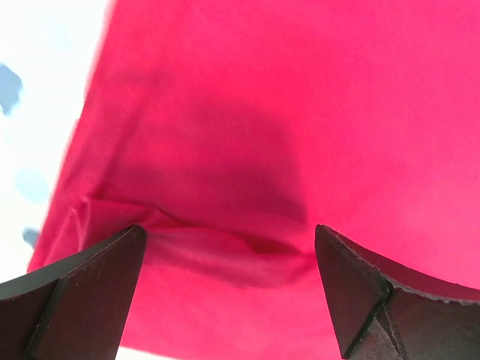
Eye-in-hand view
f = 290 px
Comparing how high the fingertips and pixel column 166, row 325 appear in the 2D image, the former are higher.
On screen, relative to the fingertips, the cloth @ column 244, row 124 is higher.
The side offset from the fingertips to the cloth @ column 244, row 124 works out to 0.8 centimetres right.
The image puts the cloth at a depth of 13.5 centimetres.
